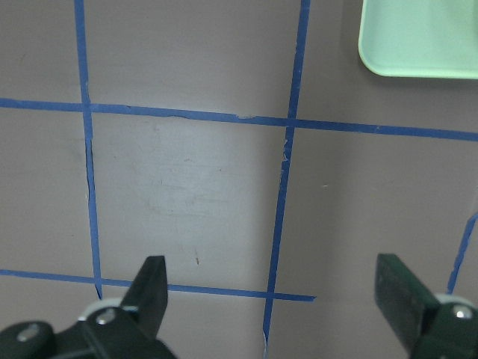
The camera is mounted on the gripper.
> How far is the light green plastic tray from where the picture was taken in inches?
approximately 14.6 inches
